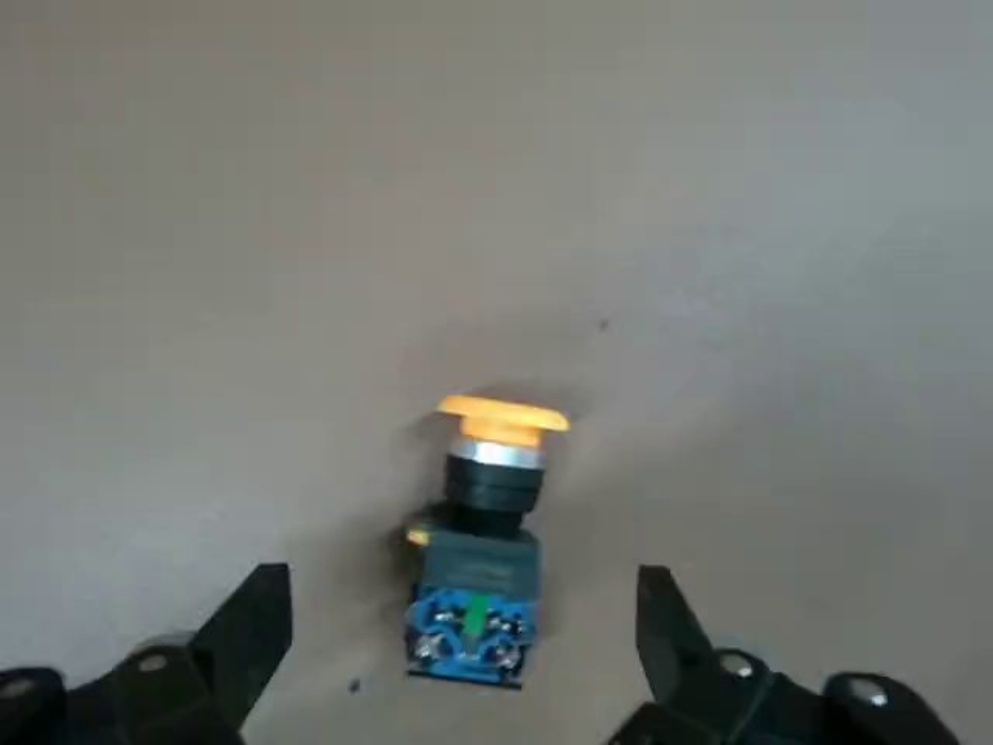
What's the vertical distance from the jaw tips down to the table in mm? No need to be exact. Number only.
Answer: 33
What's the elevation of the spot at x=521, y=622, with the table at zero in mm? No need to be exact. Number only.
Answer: 26
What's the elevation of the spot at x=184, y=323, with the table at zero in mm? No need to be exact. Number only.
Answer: 0
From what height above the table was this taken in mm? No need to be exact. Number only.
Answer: 194
